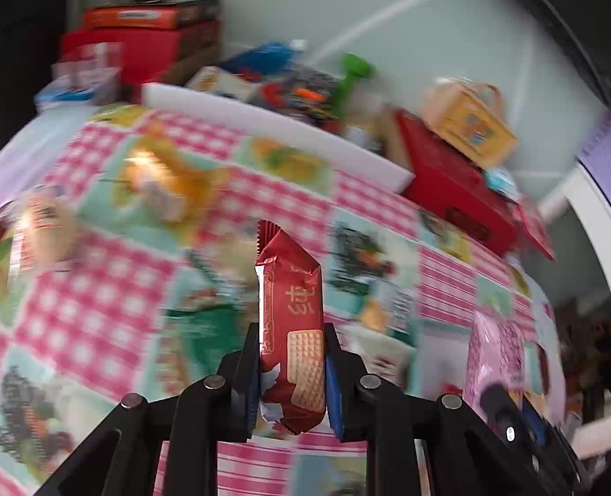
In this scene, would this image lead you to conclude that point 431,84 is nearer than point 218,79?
No

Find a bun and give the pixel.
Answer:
[46,227]

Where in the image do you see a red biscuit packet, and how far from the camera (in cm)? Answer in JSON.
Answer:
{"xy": [292, 311], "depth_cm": 9.9}

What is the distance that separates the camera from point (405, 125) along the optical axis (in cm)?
51.2

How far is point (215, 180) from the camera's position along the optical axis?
0.214 m

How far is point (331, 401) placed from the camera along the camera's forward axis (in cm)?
7.9

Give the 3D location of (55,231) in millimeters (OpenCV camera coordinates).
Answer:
(-185, -15, 138)

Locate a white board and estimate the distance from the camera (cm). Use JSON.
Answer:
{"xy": [272, 130], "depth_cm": 33.6}

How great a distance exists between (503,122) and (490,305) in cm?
41.7

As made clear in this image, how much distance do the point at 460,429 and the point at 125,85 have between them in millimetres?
615

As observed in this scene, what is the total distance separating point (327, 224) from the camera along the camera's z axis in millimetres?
290

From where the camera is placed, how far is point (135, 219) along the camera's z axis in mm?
212

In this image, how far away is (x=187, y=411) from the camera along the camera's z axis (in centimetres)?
5.8

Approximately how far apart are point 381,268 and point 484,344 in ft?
0.527

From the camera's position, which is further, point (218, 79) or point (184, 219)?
point (218, 79)

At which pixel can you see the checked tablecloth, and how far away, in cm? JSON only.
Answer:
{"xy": [81, 294], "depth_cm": 16.0}

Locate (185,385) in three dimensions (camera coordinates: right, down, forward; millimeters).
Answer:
(-84, 97, 161)

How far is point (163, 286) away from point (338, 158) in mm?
276

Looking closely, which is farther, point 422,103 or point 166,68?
point 422,103

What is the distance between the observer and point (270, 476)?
0.476ft

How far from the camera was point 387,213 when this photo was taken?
1.099ft
